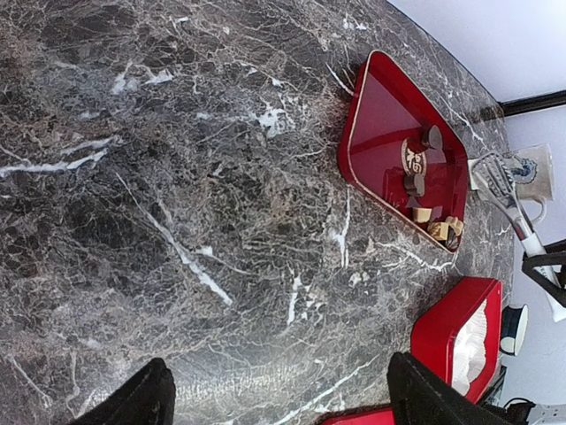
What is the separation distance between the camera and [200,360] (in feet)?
0.628

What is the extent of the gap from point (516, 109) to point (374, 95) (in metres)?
0.650

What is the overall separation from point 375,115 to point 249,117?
0.150 m

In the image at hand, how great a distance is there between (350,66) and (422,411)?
30.4 centimetres

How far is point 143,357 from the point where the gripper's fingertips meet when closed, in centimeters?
12.5

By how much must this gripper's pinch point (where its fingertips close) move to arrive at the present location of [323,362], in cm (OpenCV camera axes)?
(4.0, 7.9, 15.6)

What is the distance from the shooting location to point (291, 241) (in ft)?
0.773

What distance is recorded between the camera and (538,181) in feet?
1.104

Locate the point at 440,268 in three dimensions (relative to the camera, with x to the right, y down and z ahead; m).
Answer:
(0.221, 0.073, 0.361)

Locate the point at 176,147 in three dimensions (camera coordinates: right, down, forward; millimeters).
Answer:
(-66, -44, 191)

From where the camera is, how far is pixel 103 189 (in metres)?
0.165

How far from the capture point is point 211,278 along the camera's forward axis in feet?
0.657

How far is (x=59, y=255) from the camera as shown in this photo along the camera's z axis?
149 mm

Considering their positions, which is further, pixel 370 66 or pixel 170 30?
pixel 370 66

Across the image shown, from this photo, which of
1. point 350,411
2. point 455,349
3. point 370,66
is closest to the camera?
point 350,411

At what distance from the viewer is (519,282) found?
1.914 feet

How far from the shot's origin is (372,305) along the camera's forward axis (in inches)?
11.18

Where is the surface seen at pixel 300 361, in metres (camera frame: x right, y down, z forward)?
(0.021, 0.124, 0.235)

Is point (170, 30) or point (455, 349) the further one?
point (455, 349)

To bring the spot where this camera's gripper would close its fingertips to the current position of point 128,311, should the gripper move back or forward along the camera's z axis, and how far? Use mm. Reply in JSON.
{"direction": "forward", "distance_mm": 77}

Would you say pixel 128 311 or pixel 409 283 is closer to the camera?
pixel 128 311

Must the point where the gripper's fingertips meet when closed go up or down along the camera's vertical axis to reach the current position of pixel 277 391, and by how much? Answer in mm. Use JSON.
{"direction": "down", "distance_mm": 93}

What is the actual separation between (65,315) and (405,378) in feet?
0.597

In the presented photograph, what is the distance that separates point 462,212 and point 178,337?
378 mm

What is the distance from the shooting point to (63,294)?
148mm

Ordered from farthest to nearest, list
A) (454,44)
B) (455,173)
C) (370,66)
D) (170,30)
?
(454,44)
(455,173)
(370,66)
(170,30)

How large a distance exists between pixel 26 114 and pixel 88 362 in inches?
6.31
